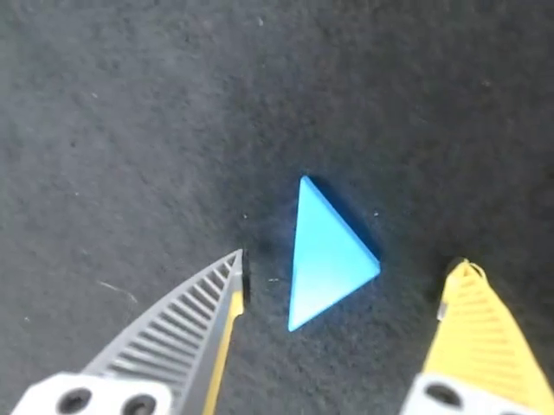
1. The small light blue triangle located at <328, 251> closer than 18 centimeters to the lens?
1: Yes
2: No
1
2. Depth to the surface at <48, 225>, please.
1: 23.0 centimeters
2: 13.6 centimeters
2
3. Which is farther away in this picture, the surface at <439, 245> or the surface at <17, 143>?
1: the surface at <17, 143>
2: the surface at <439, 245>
1
